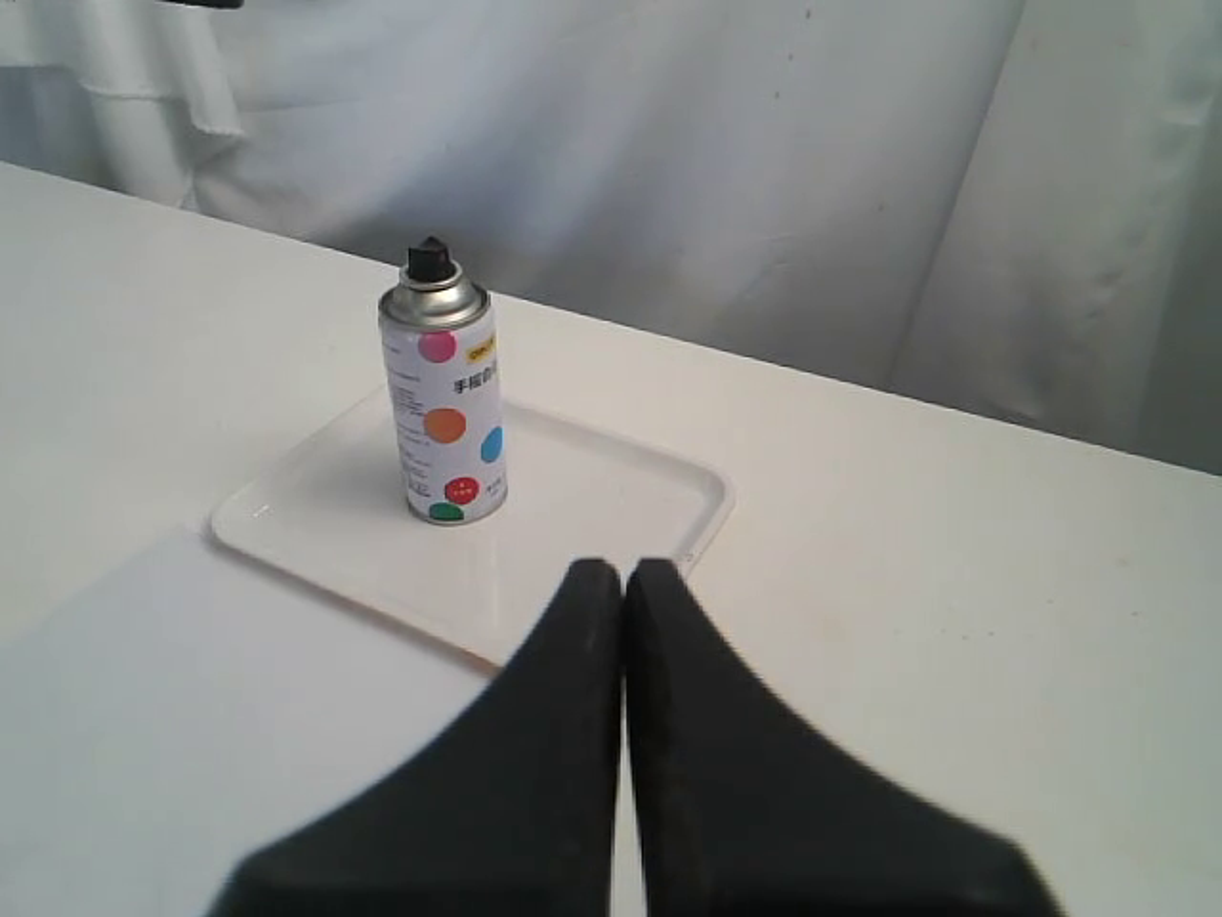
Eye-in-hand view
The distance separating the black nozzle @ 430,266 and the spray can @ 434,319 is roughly 1.1 inches.
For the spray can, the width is 2.2 inches.
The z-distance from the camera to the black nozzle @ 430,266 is 18.3 inches.
